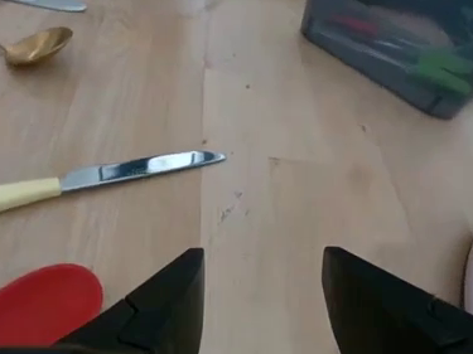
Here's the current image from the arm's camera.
Input: In a vertically flipped version of this photo, is the gold spoon at pixel 37,47 on the left or right?
Output: Left
Input: At a constant speed, which of the gold spoon at pixel 37,47 or the red spoon at pixel 48,302 would the camera reach sooner if heading straight for it?
Output: The red spoon
Input: Taking x to grow rightward, would the offset dx = x_object - x_centre for the gold spoon at pixel 37,47 be negative or positive?
Output: Negative
